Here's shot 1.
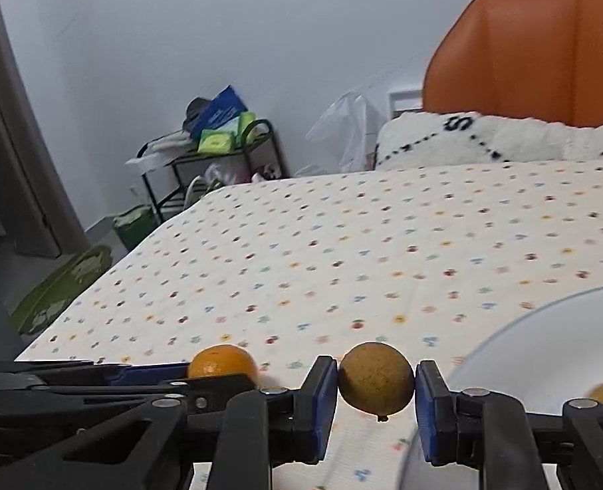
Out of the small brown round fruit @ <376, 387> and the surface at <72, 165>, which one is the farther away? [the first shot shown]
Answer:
the surface at <72, 165>
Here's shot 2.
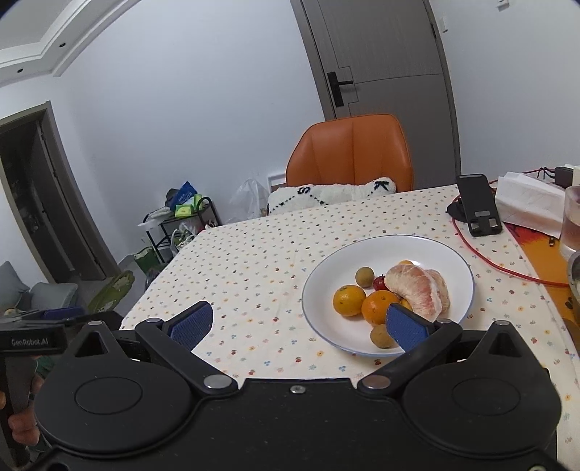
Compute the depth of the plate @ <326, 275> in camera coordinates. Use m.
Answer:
0.36m
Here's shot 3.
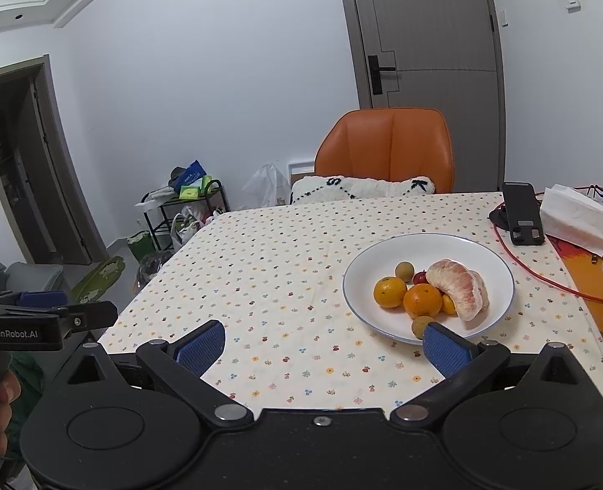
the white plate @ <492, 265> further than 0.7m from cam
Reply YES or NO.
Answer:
NO
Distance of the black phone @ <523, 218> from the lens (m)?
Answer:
0.41m
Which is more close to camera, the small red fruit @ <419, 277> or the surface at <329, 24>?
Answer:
the small red fruit @ <419, 277>
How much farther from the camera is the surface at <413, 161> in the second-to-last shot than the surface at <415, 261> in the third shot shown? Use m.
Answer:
1.28m
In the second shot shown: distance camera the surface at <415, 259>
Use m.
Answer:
0.35m
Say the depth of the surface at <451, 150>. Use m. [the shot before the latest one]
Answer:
1.59m
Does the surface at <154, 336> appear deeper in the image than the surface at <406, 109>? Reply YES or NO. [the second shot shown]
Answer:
NO
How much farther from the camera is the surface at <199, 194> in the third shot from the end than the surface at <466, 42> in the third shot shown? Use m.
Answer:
0.65m
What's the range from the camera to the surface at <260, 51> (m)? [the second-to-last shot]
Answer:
1.46m
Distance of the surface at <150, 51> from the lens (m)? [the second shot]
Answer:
1.49m
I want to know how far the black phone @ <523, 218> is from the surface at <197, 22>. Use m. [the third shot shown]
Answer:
2.11m
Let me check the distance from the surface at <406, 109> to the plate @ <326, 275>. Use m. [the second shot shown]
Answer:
1.60m
